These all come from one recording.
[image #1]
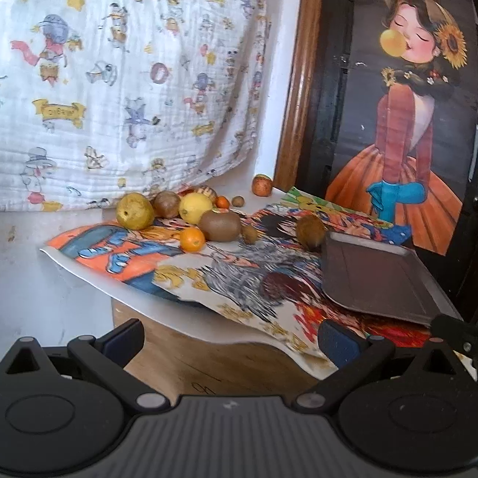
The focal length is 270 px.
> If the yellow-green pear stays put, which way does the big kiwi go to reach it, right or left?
left
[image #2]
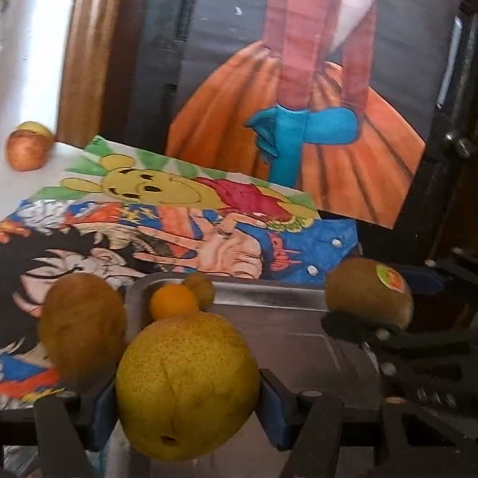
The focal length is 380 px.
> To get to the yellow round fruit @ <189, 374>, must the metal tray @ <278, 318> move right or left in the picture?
left
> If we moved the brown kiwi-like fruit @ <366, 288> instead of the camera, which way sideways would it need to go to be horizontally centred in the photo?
left
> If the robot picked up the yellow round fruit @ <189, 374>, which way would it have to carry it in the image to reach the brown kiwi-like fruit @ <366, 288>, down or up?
up
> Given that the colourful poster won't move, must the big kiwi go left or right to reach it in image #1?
left
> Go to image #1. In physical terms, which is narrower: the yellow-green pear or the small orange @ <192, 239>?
the small orange
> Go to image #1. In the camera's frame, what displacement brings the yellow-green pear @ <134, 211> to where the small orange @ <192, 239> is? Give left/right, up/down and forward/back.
right: 3 inches, down: 2 inches, back: 1 inch
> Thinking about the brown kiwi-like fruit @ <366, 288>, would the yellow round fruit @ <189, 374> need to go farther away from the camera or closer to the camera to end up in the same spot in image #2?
farther
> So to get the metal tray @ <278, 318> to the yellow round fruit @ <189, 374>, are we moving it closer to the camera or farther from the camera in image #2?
closer
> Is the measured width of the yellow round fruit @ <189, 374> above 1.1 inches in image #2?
yes
